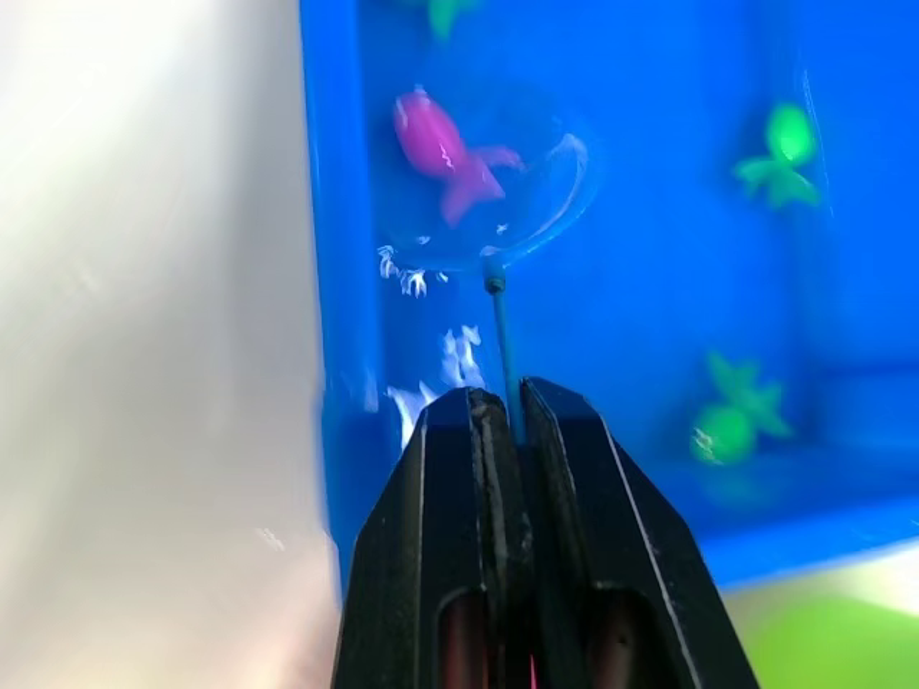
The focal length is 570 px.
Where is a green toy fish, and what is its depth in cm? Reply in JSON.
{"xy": [790, 132], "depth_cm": 19.3}
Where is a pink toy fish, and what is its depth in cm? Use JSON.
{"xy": [435, 150], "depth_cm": 14.9}
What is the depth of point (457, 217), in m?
0.158
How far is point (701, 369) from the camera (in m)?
0.185
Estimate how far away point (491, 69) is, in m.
0.176
